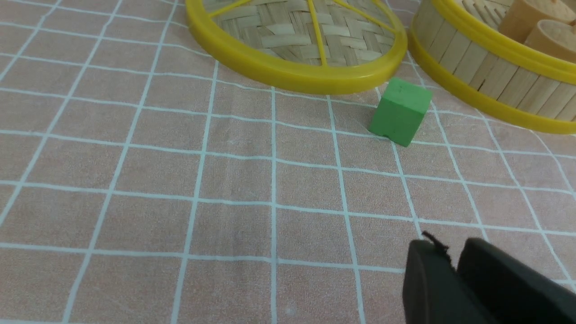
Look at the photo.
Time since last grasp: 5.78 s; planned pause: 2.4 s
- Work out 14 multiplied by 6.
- 14 multiplied by 6 is 84.
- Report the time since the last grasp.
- The time since the last grasp is 5.78 s.
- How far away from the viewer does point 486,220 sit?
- approx. 10.3 inches
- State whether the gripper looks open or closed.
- The dark gripper fingers at the lower right look closed or nearly closed, with little gap visible between them.
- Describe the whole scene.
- A green block sits on a brownish surface marked with a grid of pale lines. Behind it are a yellow-rimmed woven item and a yellow-banded basket-like container holding light brown objects. Dark gripper fingers reach in from the lower right corner.
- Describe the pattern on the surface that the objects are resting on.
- The surface has a grid of pale lines that divides it into brownish tile-like squares.
